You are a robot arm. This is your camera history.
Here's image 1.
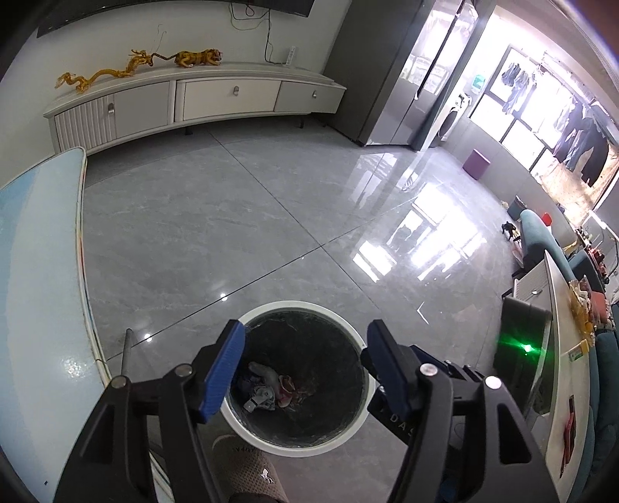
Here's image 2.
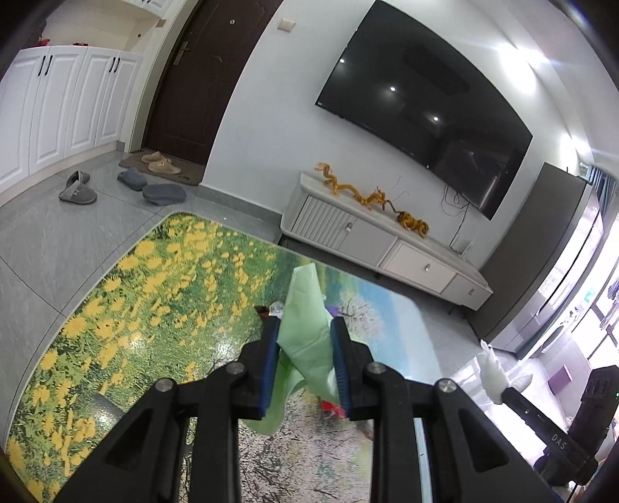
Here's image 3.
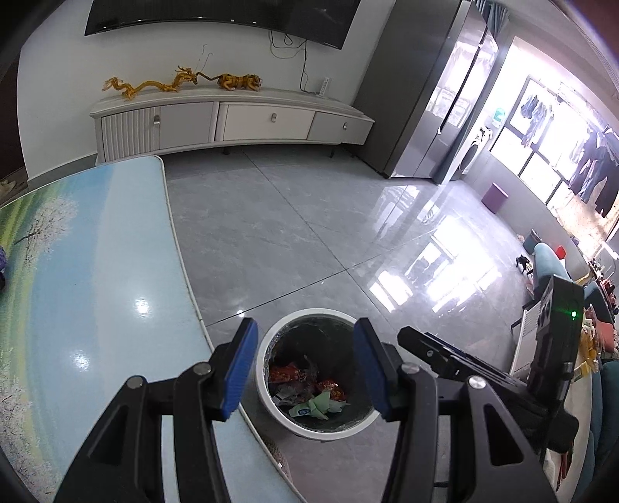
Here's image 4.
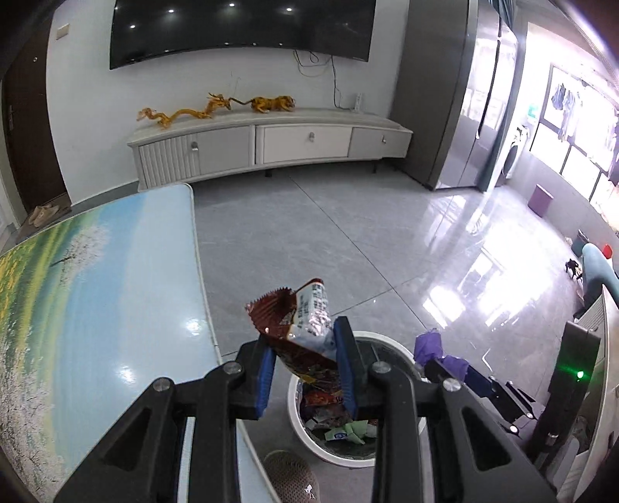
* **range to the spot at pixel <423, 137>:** 1.450 m.
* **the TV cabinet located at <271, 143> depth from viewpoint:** 1.151 m.
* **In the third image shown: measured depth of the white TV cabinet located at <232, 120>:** 1.036 m.
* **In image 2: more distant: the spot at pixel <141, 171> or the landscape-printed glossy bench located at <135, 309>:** The spot at pixel <141, 171>.
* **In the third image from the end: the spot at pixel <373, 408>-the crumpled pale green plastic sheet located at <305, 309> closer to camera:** The spot at pixel <373, 408>.
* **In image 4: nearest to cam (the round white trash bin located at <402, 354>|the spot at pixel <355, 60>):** The round white trash bin located at <402, 354>.
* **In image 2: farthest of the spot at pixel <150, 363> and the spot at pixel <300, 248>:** The spot at pixel <300, 248>.
